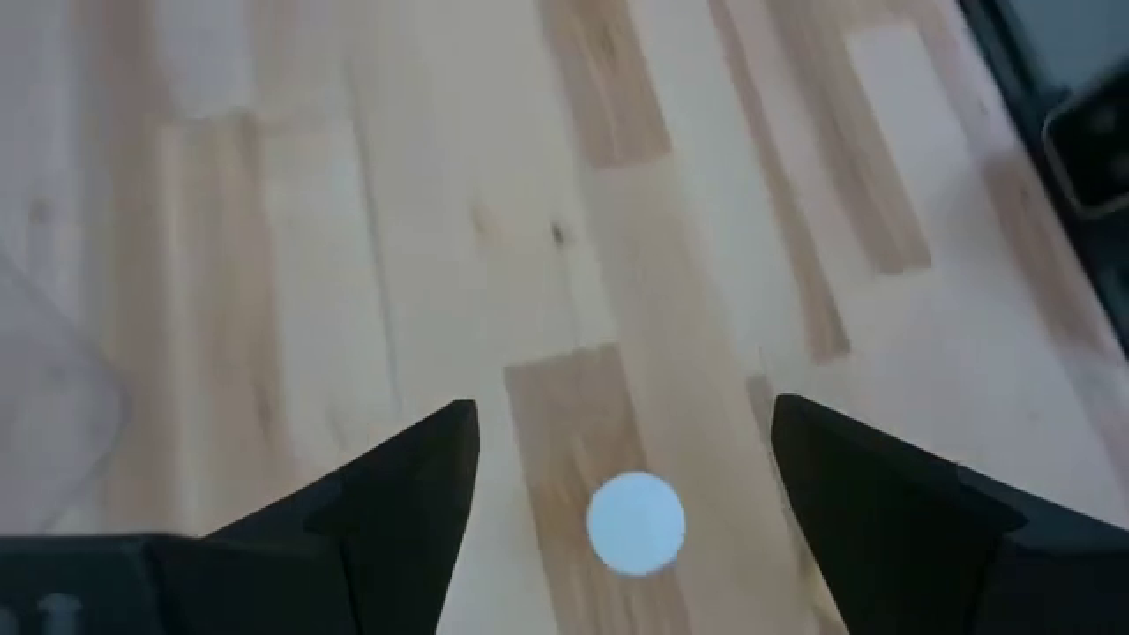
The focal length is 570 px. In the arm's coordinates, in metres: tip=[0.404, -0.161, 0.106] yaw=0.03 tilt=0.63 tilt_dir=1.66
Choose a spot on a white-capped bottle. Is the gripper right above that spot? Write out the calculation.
White-capped bottle: pixel (635, 522)
Spot straight below the gripper: (610, 455)
Error right in the image ~ 0.005 m
Error up in the image ~ -0.022 m
Image right, in the arm's axes = (cos(yaw), sin(yaw)) = (cos(0.03), sin(0.03)) = (1.000, 0.030)
Image up, in the arm's axes = (-sin(yaw), cos(yaw)) = (-0.030, 1.000)
Move = error right * image right + error up * image up = 0.005 * (1.000, 0.030) + (-0.022) * (-0.030, 1.000) = (0.006, -0.022) m
New position = tip + move = (0.404, -0.161) + (0.006, -0.022) = (0.410, -0.183) m
Length of the move = sqrt(0.006**2 + (-0.022)**2) = 0.023 m
Lined up (within 0.02 m)? 0.023 >= 0.02, so no
